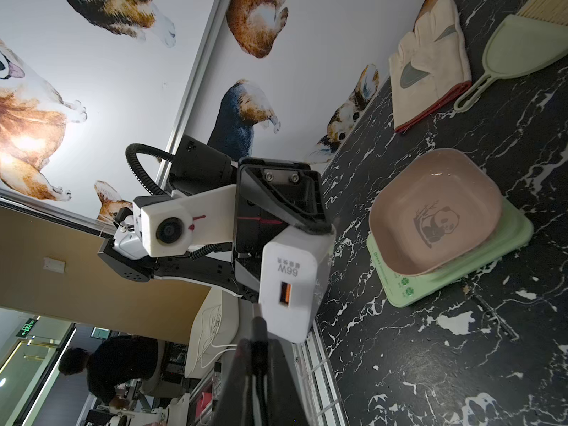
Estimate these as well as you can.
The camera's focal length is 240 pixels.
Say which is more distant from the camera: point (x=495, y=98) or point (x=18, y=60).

The more distant is point (x=18, y=60).

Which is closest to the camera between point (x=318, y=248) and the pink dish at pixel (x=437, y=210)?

The closer one is point (x=318, y=248).

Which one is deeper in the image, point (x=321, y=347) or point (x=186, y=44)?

The farther one is point (x=186, y=44).

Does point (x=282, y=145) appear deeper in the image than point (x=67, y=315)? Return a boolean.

false

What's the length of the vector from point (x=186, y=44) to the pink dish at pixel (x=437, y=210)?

61.8 centimeters or so.

